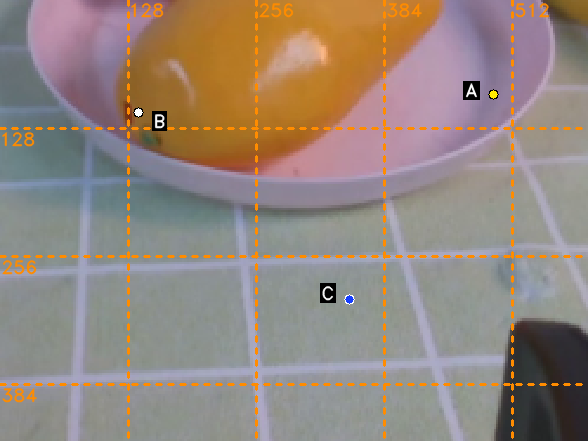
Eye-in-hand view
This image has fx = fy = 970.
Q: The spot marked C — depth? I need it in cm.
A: 28.6 centimeters
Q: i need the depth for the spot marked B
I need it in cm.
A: 29.2 centimeters
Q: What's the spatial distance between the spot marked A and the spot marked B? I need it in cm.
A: 13.4 centimeters
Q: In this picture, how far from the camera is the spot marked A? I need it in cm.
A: 35.4 centimeters
